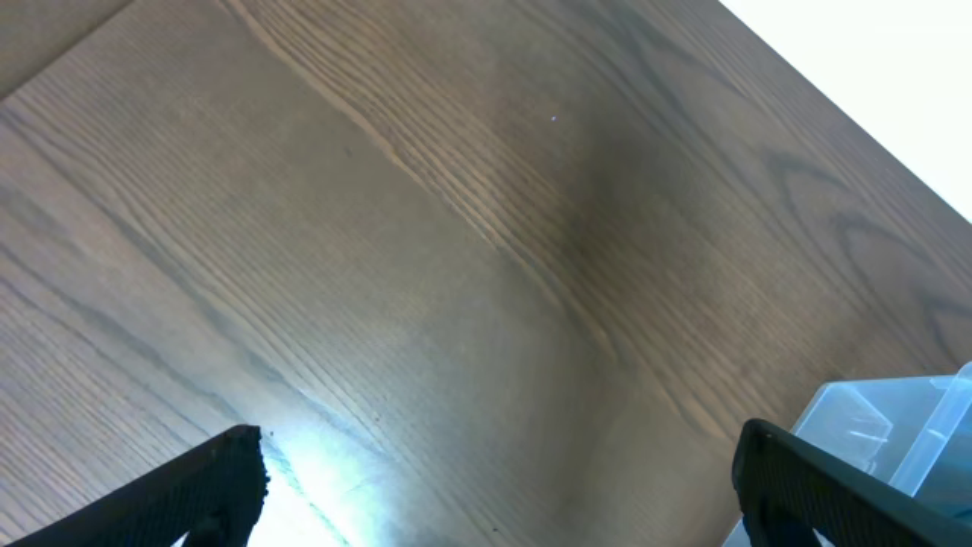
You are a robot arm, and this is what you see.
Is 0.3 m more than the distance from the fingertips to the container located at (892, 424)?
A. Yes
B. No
B
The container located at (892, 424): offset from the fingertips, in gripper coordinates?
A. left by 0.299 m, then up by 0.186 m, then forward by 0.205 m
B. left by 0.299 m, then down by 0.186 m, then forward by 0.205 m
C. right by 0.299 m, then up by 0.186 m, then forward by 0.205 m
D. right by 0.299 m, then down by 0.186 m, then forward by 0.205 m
D
